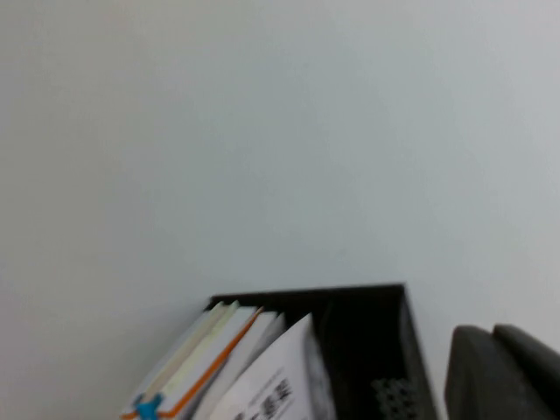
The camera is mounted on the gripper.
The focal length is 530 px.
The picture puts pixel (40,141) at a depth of 47.7 cm.
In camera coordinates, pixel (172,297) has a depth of 48.1 cm.
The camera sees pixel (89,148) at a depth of 47.5 cm.
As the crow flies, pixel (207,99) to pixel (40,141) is 15.5 cm.
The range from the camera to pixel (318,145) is 45.4 cm.
